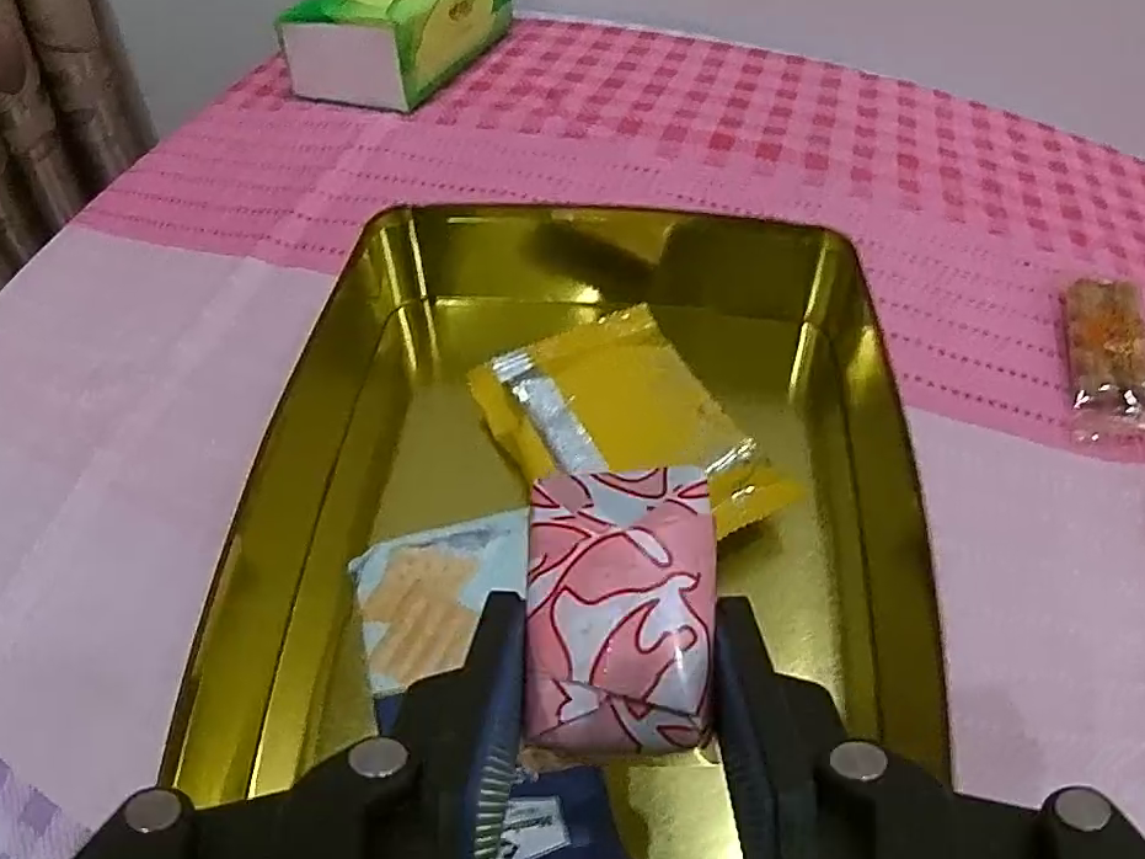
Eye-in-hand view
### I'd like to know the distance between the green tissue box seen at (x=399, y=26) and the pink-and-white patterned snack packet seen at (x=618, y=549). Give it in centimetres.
35.5 cm.

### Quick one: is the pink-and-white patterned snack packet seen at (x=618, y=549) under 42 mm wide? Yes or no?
Yes.

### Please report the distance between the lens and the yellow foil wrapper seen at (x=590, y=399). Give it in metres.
0.239 m.

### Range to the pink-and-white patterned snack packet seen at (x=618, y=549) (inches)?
4.8 in.

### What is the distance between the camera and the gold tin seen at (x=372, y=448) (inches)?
9.7 in.

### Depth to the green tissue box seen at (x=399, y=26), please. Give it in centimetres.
36.4 cm.

